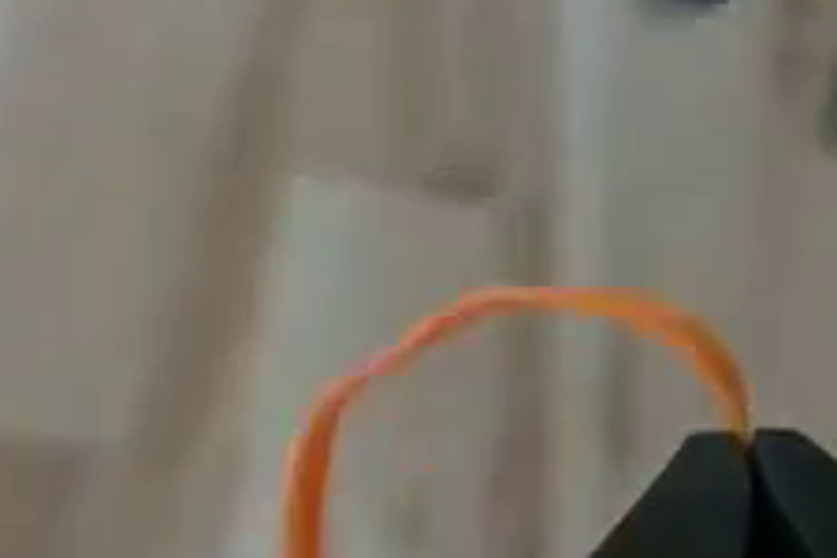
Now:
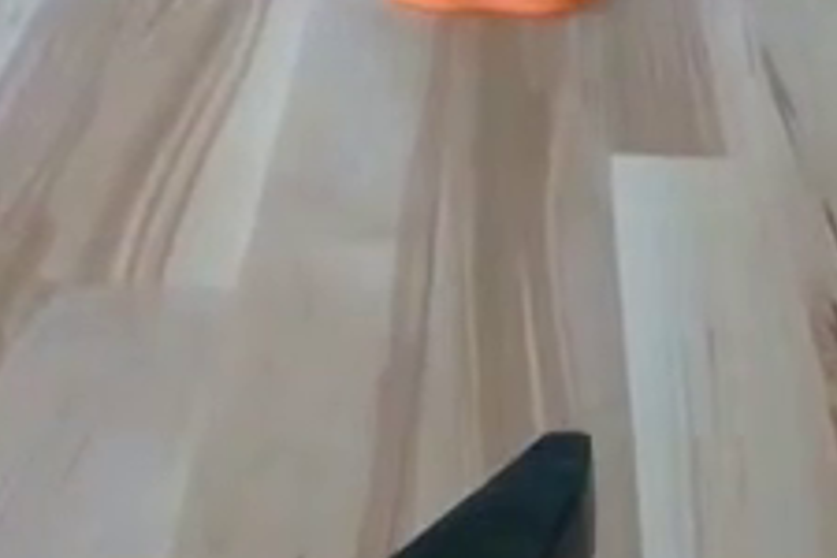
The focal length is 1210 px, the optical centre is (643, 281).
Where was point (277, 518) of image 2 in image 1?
[146, 21]
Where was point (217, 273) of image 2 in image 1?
out of view
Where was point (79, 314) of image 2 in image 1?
out of view
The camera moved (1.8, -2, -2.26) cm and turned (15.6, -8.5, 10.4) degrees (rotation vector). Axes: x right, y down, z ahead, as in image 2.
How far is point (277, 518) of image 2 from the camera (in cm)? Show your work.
Match in image 1: (146, 21)
Lens distortion: small
With the camera's turn undone = (146, 21) rotated by (-15.6, 8.5, -10.4) degrees = (342, 430)
Disparity in y = 430 - 518 = -88 px
Pixels from centre = 430 - 281 = 149 px
Depth = (focal length × move down - pixels from centre × move ahead) / disparity = (1210 × (-2) - 149 × (-2.26)) / (-88) = (-2420 - (-336.74)) / (-88) = -2083.26 / (-88) = 23.7 cm
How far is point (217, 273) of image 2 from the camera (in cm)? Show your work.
Match in image 1: out of view, so can't triangulate
Depth ≈ 27.7 cm
